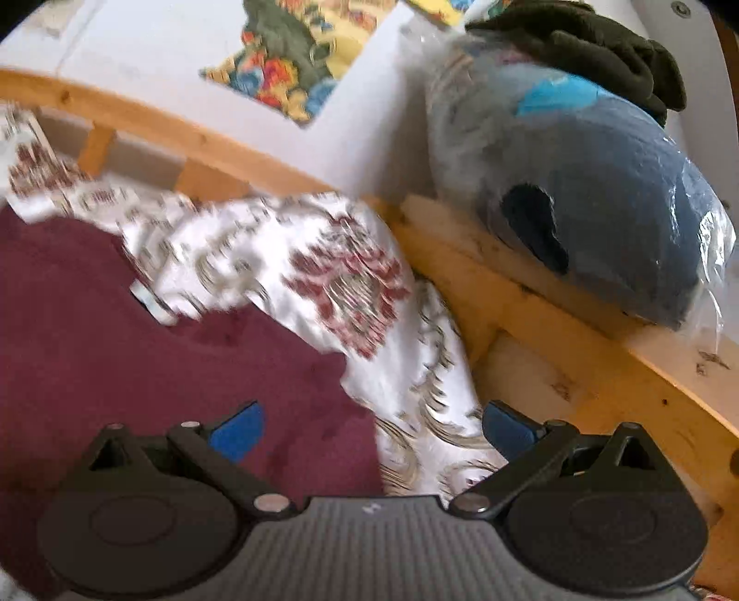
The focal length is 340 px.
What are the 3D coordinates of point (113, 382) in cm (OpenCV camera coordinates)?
(-16.2, 3.8, 16.5)

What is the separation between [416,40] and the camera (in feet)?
1.682

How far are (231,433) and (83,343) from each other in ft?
0.555

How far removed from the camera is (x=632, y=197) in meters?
0.199

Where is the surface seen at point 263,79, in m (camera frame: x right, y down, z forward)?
(-0.193, -0.423, 0.468)

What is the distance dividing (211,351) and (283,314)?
8.7cm

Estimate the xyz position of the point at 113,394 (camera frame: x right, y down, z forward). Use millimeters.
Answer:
(-157, 44, 160)

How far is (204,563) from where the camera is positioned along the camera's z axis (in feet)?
0.125

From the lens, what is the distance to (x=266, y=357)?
0.246 metres

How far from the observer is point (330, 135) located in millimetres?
567

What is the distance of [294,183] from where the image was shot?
0.518m

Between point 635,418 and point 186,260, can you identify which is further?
point 186,260

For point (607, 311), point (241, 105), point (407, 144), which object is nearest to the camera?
point (607, 311)

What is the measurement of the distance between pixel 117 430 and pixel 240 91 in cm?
59.9

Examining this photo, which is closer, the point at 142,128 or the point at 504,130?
the point at 504,130

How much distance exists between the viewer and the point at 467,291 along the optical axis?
1.354ft

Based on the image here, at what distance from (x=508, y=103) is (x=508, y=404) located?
0.361 m

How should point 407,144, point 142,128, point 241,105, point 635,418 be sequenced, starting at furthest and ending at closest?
point 407,144, point 241,105, point 142,128, point 635,418

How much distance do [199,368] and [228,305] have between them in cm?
8.8

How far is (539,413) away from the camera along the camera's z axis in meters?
0.320

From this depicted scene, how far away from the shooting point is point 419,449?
0.255m

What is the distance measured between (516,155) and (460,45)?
322mm

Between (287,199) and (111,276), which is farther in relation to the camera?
(287,199)
